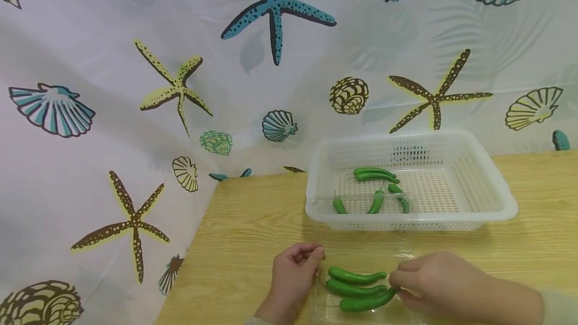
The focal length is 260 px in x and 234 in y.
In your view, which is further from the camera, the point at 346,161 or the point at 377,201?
the point at 346,161

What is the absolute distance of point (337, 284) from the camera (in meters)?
0.460

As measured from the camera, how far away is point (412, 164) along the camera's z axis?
2.108ft

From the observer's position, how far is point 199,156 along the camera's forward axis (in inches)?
26.46

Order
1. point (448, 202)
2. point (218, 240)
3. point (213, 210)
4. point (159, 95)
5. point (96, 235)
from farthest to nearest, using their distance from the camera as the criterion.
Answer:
point (213, 210)
point (218, 240)
point (448, 202)
point (159, 95)
point (96, 235)

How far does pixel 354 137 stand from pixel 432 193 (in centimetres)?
22.3

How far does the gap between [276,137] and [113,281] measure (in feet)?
1.443

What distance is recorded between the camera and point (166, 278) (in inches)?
21.32

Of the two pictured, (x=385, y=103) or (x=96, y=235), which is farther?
(x=385, y=103)

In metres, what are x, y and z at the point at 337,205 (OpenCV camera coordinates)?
(0.110, 0.109, 0.598)

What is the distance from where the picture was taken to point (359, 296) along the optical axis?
1.439 feet

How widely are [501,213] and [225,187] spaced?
64.2cm

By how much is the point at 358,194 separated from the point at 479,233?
0.244 m

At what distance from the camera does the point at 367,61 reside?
1.647 feet

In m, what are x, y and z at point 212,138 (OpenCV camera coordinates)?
(-0.194, -0.067, 0.670)

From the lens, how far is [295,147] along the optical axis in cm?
67.2

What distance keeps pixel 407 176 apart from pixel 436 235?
17.3 centimetres

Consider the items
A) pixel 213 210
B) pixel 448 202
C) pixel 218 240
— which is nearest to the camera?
pixel 448 202

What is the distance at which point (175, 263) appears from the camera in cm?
56.9

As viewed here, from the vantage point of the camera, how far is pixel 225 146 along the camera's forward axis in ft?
2.273

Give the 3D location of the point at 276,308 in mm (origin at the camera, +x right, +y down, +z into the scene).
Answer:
(-19, 248, 398)

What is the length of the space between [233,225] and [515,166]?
67.2 centimetres

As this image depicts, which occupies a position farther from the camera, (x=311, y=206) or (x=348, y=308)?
(x=311, y=206)
